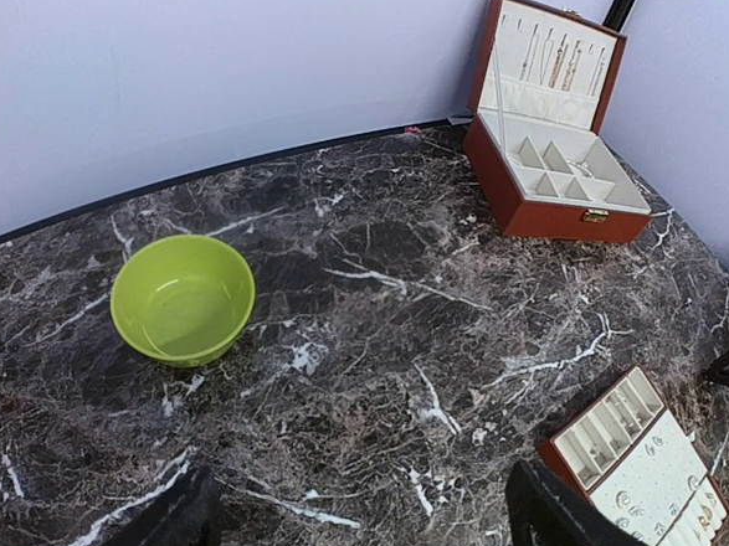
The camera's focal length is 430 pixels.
Q: Tell me the distance from the camera to point (632, 448). A rough figure will do. Say it as you would aloud.
A: thirty-two centimetres
Q: Tell me the distance from the camera to point (713, 171). A rough figure will do. Say it as you would aloud.
A: fifty-nine centimetres
Q: Tell me the distance from the camera to point (165, 294). A rough figure will do. Say it as you would aloud.
A: thirty-three centimetres
Q: Tell me the distance from the camera to point (611, 519). A rough figure will do. Say it as you would aloud.
A: twenty-seven centimetres
Q: Tell me the distance from the camera to point (212, 408). A rough figure will do. Say it as you would aloud.
A: thirty centimetres
Q: Tell me the distance from the camera to point (604, 485). A rough figure will do. Say it as you would aloud.
A: twenty-nine centimetres
Q: Is point (679, 166) at less than 98 centimetres from the camera? True or false?
A: true
Q: what's the real distance point (679, 166) to point (212, 408)
A rough figure will do. Say it as you would aloud.
A: eighty-seven centimetres
